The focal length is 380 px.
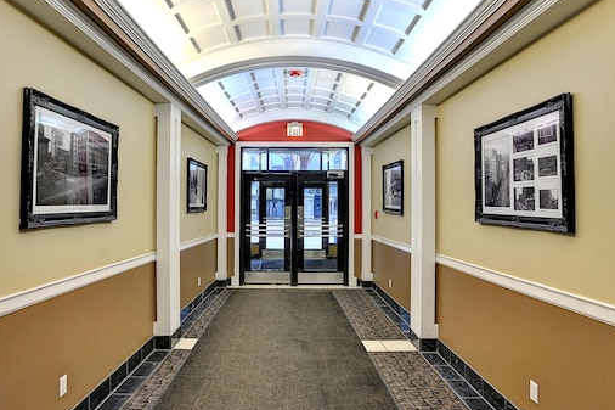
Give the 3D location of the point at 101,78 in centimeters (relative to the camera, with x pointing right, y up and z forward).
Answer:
(-163, 100, 288)

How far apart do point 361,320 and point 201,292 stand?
254cm

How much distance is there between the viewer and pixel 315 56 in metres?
4.43

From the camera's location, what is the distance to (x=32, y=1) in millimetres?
1931

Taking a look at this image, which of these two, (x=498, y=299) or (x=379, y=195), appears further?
(x=379, y=195)

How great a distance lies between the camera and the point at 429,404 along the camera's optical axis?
10.1 ft

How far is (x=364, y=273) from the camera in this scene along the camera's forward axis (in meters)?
7.42

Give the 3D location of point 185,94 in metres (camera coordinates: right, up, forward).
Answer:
(-1.34, 1.21, 4.04)

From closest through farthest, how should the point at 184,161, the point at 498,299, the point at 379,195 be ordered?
1. the point at 498,299
2. the point at 184,161
3. the point at 379,195

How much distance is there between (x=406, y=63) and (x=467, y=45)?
1.60 m

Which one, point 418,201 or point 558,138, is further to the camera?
point 418,201

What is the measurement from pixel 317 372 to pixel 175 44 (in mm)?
3588

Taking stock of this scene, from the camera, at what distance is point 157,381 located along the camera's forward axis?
335 cm

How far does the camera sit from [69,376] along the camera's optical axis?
2.53 metres

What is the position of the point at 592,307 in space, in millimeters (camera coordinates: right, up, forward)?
(1469, -523, 2082)

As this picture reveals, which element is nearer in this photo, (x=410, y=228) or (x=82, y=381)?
(x=82, y=381)

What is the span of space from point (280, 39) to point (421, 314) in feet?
11.4

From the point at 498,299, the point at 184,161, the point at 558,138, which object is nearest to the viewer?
the point at 558,138

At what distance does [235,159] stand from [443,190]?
14.7 feet

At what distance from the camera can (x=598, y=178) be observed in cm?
205

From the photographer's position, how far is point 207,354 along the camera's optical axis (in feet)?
12.9

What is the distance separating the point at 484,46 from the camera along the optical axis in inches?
109

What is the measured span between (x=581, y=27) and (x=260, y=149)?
5.93 meters
